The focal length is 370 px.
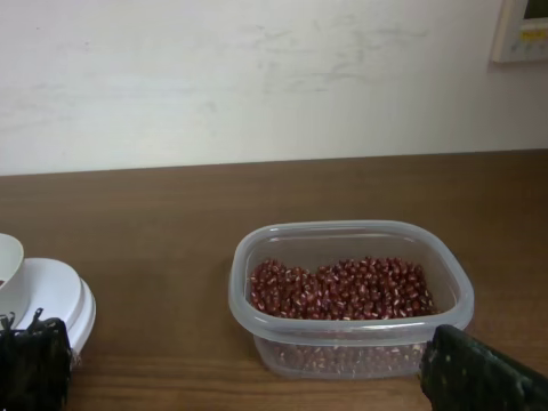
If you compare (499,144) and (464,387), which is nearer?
(464,387)

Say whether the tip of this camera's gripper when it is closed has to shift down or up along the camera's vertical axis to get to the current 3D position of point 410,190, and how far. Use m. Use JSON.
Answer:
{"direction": "up", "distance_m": 0.056}

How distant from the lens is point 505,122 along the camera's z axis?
60.3cm

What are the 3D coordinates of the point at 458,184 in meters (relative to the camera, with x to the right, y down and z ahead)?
(0.255, -0.029, 0.529)

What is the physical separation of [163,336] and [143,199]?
0.267m

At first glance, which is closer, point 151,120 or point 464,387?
point 464,387

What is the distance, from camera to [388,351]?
242 millimetres

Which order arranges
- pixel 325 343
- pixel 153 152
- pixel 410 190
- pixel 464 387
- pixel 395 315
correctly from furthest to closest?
pixel 153 152, pixel 410 190, pixel 395 315, pixel 325 343, pixel 464 387

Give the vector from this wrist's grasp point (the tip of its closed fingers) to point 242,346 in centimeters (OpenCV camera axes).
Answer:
(-2.0, 8.0, 20.5)

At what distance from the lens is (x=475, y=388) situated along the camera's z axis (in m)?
0.078

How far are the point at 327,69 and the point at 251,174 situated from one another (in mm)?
195

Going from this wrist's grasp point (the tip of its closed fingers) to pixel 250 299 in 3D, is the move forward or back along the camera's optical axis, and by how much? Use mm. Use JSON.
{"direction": "forward", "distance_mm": 176}

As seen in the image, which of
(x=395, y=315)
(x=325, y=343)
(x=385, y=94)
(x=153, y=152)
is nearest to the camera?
(x=325, y=343)

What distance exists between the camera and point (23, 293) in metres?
0.266

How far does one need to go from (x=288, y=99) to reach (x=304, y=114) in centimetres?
3.5

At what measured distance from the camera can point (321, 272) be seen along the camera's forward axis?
1.030 ft

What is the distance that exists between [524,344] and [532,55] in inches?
17.06

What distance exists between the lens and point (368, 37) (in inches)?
21.17

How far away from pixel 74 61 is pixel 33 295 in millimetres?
395

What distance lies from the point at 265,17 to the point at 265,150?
198 millimetres

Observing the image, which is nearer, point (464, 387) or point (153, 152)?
point (464, 387)

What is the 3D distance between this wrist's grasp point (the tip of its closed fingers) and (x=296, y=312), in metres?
0.182

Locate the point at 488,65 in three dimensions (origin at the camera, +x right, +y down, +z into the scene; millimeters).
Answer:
(314, -206, 560)

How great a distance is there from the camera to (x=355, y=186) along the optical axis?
534mm

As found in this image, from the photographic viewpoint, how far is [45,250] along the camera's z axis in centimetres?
42.6

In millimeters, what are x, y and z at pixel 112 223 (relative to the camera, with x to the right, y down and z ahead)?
(-213, 23, 475)

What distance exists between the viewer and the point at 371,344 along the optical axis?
222 millimetres
